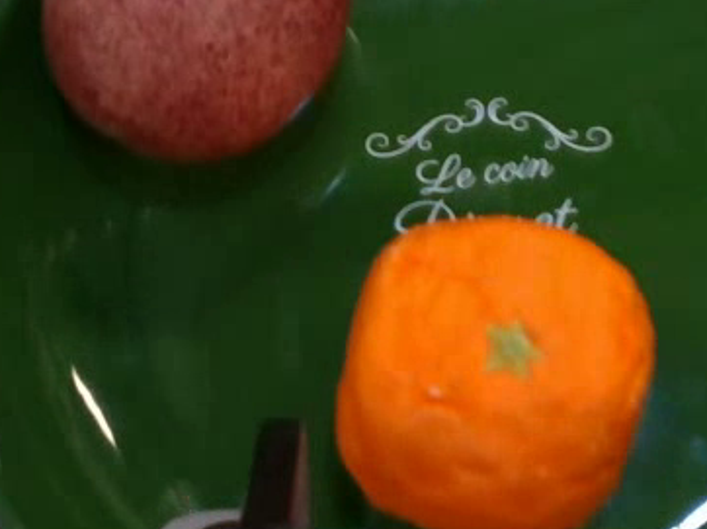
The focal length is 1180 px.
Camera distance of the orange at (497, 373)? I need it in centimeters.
20.0
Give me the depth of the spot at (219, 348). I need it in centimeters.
25.4
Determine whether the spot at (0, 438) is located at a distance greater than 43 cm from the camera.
No.
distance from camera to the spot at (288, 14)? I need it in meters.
0.228
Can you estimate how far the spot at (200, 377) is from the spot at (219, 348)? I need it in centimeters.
0.7
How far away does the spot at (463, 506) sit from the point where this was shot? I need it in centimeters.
20.4
